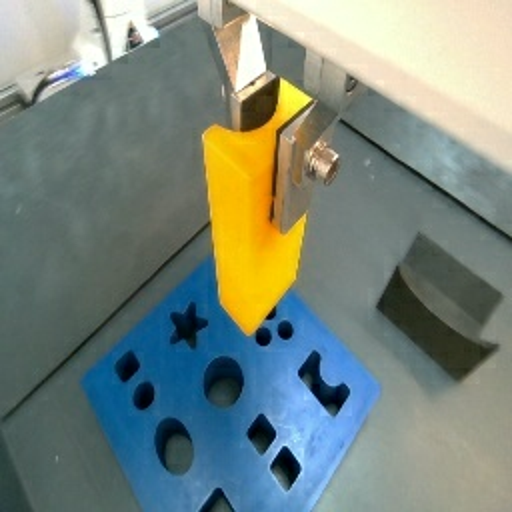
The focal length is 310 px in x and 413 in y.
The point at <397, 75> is 13.3 in above the tabletop.
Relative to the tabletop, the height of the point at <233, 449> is 1.9 in.
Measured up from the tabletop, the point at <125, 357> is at 1.8 in.
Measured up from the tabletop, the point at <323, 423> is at 1.9 in.
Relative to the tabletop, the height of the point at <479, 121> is 13.3 in.
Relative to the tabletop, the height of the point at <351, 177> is 0.0 in.
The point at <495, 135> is 13.3 in above the tabletop.
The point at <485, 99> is 13.4 in above the tabletop.
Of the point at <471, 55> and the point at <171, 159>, the point at <171, 159> is lower.
